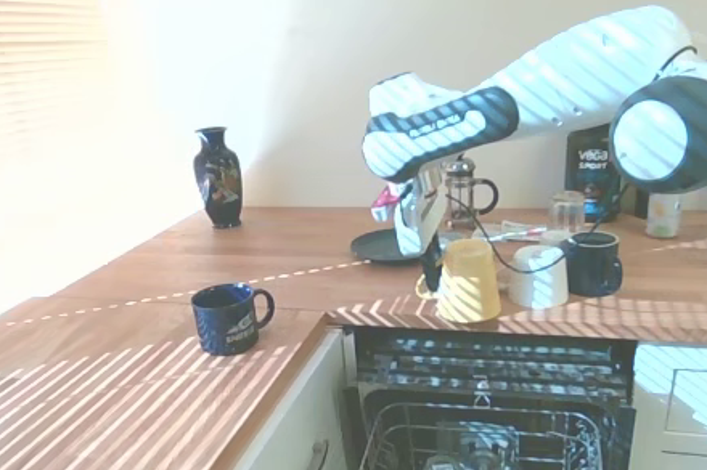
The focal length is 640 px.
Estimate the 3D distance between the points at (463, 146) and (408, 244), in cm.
23.7
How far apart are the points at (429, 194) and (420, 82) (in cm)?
17.5
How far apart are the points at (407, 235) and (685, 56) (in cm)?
45.6
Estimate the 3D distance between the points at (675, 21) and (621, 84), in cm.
7.3
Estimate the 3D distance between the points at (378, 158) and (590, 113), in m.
0.288
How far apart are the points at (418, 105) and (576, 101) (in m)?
0.262
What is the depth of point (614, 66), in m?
0.615
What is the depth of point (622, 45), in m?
0.605
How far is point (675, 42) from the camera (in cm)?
60.0
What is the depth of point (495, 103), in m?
0.710
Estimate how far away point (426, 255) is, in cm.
106.1
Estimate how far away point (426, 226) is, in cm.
100.6
